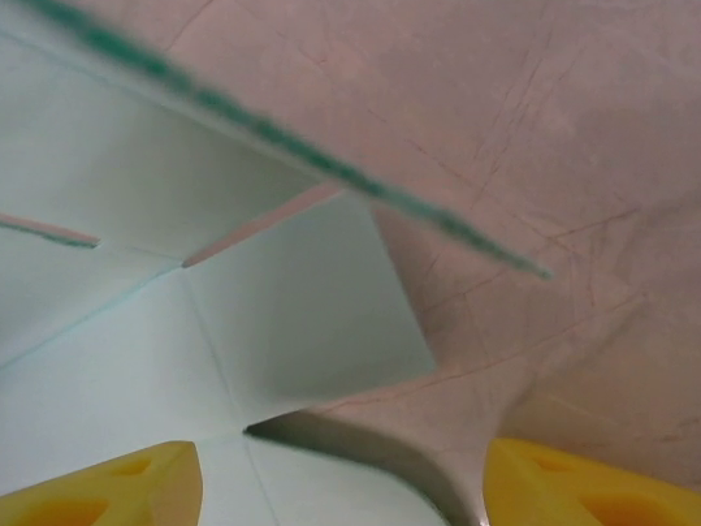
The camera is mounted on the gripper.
Operator: Given the paper box located at 273,311 and the spot at 506,276, return the one farther from the camera.
Robot: The paper box located at 273,311.
Operator: I'm wondering how far the paper box located at 273,311 is from the spot at 472,289. Give it in inches.
Robot: About 1.7 inches.
Operator: I want to know how far the spot at 597,211 is from the camera. Give it in inches.
Robot: About 3.2 inches.
